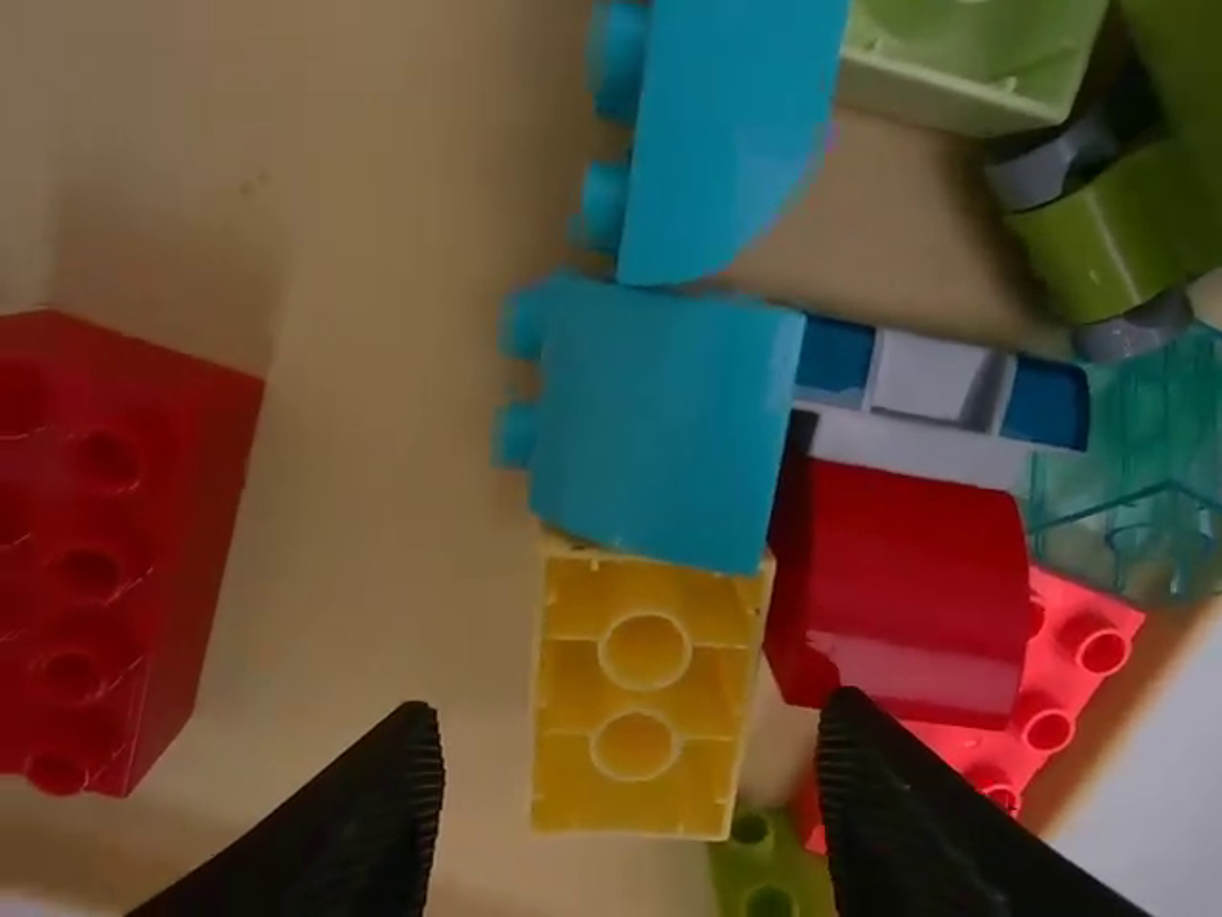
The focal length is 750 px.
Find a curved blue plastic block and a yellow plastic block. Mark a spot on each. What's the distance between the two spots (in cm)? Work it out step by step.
Curved blue plastic block: pixel (657, 421), depth: about 9.1 cm
Yellow plastic block: pixel (640, 719), depth: about 11.6 cm
Gap across the image: about 4.5 cm
Depth gap = 11.6 - 9.1 = 2.5 cm
Straight-line distance = sqrt(gap across the image^2 + depth gap^2) = sqrt(4.5^2 + 2.5^2) = 5.1 cm
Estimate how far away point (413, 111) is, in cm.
10.7
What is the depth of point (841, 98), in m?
0.104
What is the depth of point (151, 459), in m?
0.097
